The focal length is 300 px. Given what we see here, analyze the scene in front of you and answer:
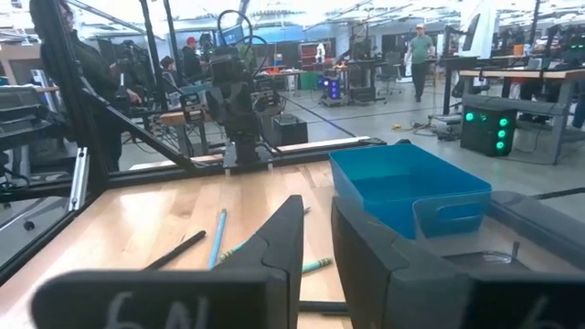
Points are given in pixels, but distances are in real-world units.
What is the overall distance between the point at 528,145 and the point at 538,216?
134.39 inches

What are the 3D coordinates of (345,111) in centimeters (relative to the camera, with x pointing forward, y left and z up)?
(502.5, -89.5, 85.3)

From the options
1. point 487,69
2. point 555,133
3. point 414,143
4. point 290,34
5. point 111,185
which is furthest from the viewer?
point 290,34

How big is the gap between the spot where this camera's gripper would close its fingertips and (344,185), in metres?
0.404

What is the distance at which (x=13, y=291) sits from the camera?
1.256 feet

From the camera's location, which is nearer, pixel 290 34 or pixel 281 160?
pixel 281 160

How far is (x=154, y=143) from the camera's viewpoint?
2.305ft

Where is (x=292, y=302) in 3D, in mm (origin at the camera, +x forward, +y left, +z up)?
(69, 0, -33)

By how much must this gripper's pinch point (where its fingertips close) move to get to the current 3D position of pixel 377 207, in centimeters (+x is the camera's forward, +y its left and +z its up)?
(28.4, -10.3, -4.3)

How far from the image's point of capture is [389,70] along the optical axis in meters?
4.983

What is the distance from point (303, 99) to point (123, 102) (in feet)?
11.796

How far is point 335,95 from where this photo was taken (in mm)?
5082

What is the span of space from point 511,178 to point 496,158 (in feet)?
1.841

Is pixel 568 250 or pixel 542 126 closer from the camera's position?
pixel 568 250

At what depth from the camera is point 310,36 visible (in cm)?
478.4

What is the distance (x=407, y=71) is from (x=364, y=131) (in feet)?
5.900

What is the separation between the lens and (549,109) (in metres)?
2.646

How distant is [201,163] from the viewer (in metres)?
0.776

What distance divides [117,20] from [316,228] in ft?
10.223

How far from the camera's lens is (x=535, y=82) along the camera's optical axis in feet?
9.648

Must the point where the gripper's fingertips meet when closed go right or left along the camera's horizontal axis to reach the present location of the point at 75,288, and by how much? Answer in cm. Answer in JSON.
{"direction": "left", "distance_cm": 3.6}

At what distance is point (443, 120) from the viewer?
392.9 cm

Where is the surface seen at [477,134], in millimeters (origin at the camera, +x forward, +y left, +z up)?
(3180, -2012, 296)

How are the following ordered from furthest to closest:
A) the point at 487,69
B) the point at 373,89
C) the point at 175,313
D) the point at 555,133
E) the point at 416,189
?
the point at 373,89 > the point at 487,69 > the point at 555,133 > the point at 416,189 > the point at 175,313

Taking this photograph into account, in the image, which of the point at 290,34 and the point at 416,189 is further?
the point at 290,34

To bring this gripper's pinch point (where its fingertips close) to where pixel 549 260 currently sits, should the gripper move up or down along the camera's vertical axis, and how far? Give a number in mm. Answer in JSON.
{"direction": "down", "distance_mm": 99}

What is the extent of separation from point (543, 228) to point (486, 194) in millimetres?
78
